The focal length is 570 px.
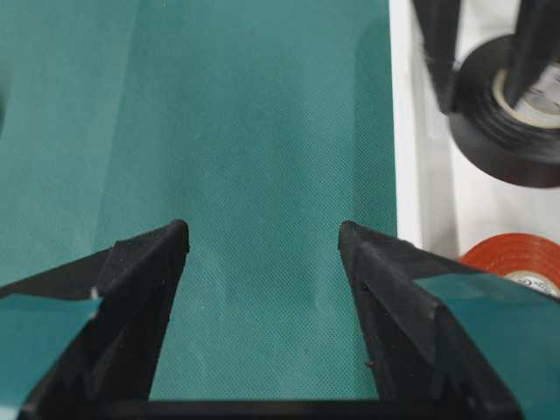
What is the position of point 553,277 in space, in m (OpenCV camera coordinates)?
(0.128, 0.028, 0.261)

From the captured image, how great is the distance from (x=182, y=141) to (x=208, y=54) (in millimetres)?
57

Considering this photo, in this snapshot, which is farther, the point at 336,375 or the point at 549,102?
the point at 549,102

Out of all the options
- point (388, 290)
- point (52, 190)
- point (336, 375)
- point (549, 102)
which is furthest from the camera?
point (549, 102)

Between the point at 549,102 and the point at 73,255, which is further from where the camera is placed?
the point at 549,102

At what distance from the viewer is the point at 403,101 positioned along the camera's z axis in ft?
0.881

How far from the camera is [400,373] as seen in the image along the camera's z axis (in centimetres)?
11.9

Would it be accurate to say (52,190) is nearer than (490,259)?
No

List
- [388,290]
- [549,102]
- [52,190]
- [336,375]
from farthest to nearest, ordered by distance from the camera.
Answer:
[549,102]
[52,190]
[336,375]
[388,290]

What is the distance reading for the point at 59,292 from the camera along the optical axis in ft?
0.309

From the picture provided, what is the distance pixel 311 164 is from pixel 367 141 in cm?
3.3

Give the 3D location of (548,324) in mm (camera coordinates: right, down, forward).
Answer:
(40, 16, 83)

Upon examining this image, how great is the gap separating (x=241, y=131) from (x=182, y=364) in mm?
124

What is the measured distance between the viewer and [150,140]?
0.985 feet

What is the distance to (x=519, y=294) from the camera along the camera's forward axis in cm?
9.4

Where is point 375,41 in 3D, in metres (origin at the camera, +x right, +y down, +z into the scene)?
(0.058, -0.102, 0.330)

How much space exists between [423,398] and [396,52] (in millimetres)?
206

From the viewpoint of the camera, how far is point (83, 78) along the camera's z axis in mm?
311

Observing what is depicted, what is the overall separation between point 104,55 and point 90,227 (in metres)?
0.102

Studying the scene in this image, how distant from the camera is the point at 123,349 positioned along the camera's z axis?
0.122m

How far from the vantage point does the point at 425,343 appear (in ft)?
0.315

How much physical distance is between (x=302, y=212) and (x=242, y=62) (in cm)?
9.5

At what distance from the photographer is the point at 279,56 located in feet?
1.060
